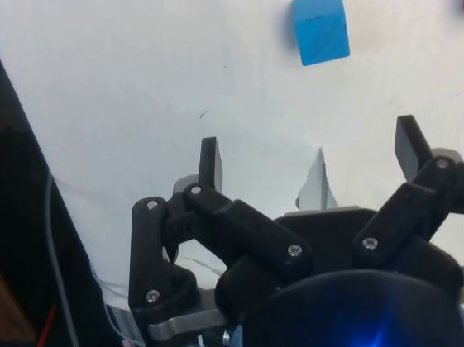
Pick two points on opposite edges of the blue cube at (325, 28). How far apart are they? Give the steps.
Actual size ≈ 4.8 cm
Opposite edges: (295, 33), (345, 26)
Apparent size = sqrt((345 - 295)^2 + (33 - 26)^2) = 50 px
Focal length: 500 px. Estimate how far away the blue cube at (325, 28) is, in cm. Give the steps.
Distance = focal length * actual size / apparent size = 500 * 4.8 / 50 = 48.0 cm
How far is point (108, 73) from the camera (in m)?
0.593
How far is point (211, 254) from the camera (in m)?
0.804
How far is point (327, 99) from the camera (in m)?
0.599
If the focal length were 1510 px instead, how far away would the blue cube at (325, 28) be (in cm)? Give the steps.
Distance = focal length * actual size / apparent size = 1510 * 4.8 / 50 = 145.0 cm
